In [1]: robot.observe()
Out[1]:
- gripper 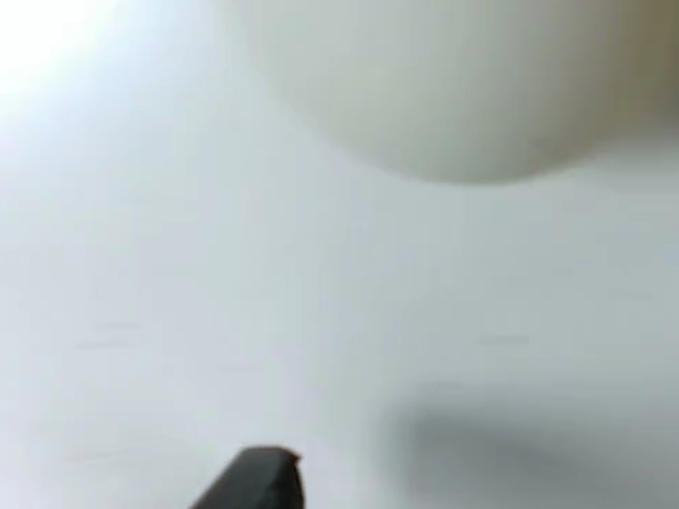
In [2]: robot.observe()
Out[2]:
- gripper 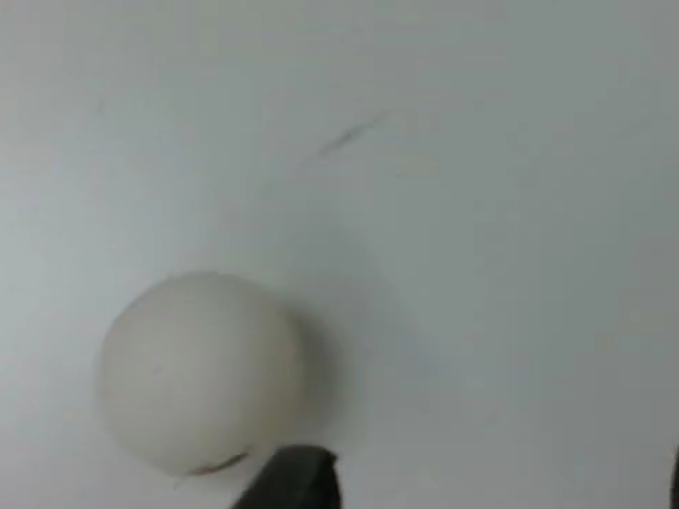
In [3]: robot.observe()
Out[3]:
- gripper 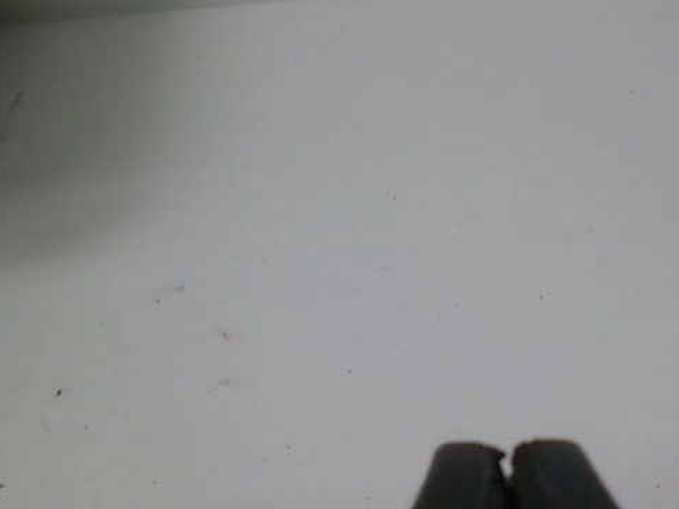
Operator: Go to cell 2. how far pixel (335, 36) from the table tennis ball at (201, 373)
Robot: Roughly 0.083m in a straight line.
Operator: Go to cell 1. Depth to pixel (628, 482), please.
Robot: Approximately 0.128m.
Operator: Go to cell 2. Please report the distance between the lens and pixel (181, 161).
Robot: I'd estimate 0.284m.
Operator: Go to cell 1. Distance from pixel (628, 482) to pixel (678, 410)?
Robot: Looks like 0.009m.
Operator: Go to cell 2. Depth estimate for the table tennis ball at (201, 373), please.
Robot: The camera is 0.254m from the table tennis ball at (201, 373).
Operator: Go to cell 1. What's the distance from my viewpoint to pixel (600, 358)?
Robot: It's roughly 0.126m from the lens.
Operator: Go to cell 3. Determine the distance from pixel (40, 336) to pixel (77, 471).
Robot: Estimated: 0.063m.
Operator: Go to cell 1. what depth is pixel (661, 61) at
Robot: 0.118m, roughly.
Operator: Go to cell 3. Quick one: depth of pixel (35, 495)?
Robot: Somewhere near 0.352m.
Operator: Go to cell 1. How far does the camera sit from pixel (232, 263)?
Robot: The camera is 0.132m from pixel (232, 263).
